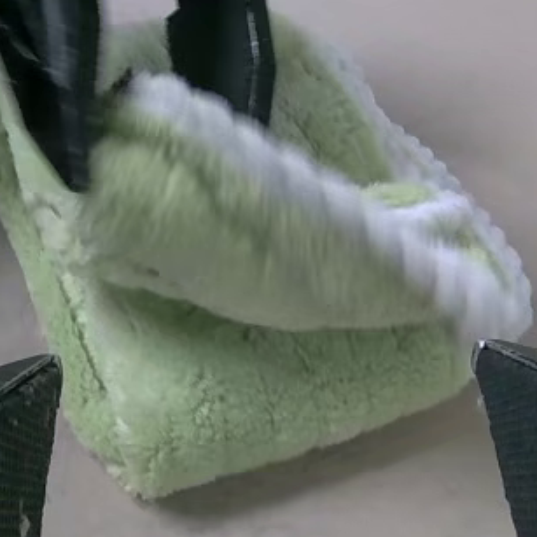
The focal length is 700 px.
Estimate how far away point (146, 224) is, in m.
0.11
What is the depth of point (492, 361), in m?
0.10
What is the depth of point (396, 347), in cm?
15.7
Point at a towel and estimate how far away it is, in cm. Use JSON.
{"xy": [202, 354], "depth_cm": 15.4}
